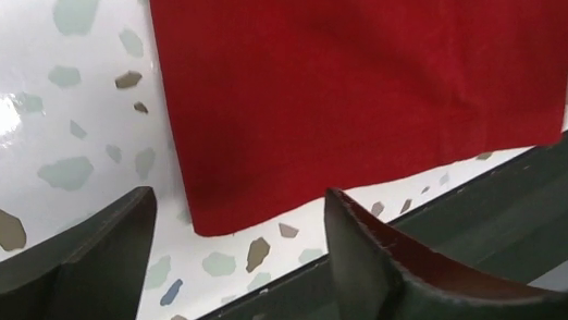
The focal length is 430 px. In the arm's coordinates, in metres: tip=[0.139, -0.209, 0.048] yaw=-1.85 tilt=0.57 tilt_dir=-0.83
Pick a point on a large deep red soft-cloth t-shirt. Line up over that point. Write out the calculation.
Large deep red soft-cloth t-shirt: pixel (365, 21)
Going straight down, the gripper lands at: (210, 149)
Error right in the picture ~ 0.071 m
Error up in the picture ~ 0.053 m
Picture right, in the arm's axes = (cos(yaw), sin(yaw)) = (cos(-1.85), sin(-1.85)) = (-0.276, -0.961)
Picture up, in the arm's axes = (-sin(yaw), cos(yaw)) = (0.961, -0.276)
Move = error right * picture right + error up * picture up = 0.071 * (-0.276, -0.961) + 0.053 * (0.961, -0.276) = (0.031, -0.083) m
New position = tip + move = (0.139, -0.209) + (0.031, -0.083) = (0.170, -0.292) m
Length of the move = sqrt(0.031**2 + (-0.083)**2) = 0.089 m
Already lined up (within 0.02 m)? 0.089 >= 0.02, so no
